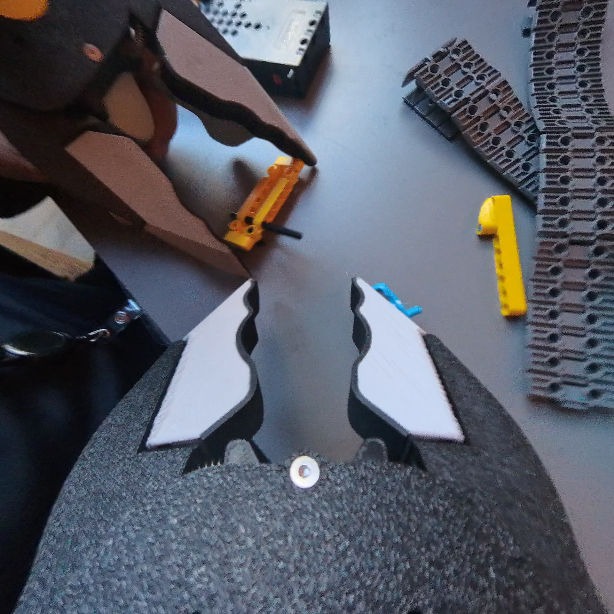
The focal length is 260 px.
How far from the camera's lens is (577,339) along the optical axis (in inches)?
5.01

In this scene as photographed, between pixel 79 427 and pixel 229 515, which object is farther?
pixel 79 427

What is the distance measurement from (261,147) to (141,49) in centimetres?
8.7

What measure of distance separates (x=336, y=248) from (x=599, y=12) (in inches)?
8.17

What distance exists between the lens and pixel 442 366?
8.1 centimetres

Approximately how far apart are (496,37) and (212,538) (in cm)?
30.2

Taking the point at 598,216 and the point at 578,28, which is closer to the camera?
the point at 598,216

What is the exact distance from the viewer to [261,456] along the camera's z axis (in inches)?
5.97

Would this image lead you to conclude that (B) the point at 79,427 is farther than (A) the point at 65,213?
No

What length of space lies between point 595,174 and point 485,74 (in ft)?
0.280

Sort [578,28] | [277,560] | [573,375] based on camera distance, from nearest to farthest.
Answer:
[277,560], [573,375], [578,28]

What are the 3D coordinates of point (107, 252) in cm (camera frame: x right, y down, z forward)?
(-15.6, -4.3, 20.2)

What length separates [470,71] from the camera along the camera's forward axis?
157 mm

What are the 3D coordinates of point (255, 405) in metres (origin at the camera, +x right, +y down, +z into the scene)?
(-0.014, 0.027, 0.072)

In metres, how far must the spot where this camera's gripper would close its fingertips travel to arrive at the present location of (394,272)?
0.055

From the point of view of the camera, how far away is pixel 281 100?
20.2 centimetres

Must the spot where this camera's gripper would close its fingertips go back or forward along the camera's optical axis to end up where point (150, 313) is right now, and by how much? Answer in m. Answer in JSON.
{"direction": "forward", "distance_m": 0.031}

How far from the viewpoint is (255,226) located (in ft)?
0.557

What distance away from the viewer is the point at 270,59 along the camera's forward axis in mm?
180

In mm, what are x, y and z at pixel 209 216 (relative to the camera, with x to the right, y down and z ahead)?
(-72, -68, 192)

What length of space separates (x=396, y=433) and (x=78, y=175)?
163 mm

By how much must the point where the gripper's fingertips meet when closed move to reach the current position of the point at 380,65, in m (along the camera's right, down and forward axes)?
(0.055, -0.166, 0.039)

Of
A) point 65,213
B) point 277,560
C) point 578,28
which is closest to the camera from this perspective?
point 277,560

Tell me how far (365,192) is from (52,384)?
237 millimetres

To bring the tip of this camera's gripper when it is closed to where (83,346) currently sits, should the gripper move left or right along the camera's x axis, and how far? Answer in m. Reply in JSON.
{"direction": "left", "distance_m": 0.158}

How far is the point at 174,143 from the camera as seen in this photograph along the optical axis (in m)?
0.213

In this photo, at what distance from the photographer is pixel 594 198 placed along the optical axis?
0.132 m
